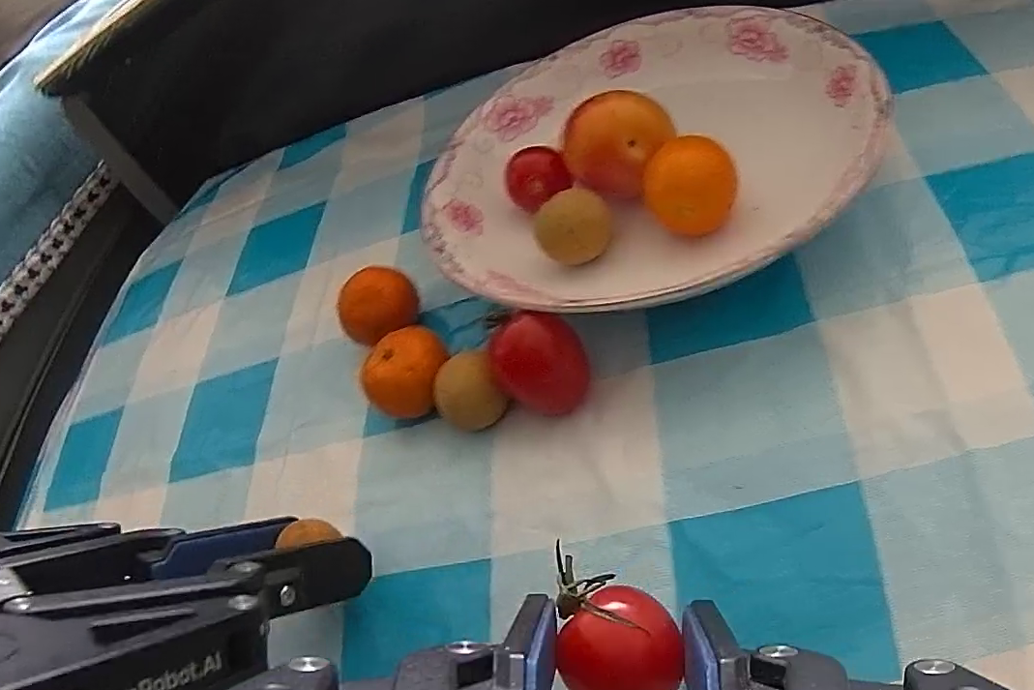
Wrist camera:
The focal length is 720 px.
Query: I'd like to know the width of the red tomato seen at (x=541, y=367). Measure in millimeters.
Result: 35 mm
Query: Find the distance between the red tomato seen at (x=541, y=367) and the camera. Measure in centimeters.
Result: 21.7 cm
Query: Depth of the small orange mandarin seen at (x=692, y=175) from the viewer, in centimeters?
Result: 22.5 cm
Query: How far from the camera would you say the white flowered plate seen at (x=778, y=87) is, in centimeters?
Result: 26.7 cm
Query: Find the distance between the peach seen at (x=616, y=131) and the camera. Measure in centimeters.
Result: 23.9 cm
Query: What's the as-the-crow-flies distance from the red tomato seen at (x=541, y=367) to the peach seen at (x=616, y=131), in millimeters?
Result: 94 mm
